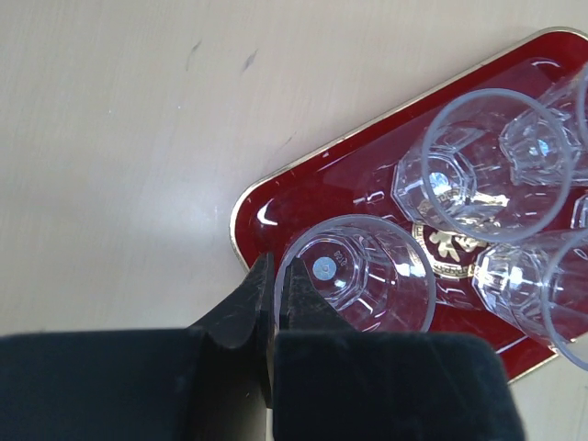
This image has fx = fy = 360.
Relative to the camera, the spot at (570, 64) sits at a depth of 216 mm.
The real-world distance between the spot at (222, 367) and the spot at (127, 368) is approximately 15 mm.
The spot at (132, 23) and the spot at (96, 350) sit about 240 mm from each other.
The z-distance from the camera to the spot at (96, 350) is 33 mm.
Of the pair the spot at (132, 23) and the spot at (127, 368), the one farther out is the spot at (132, 23).
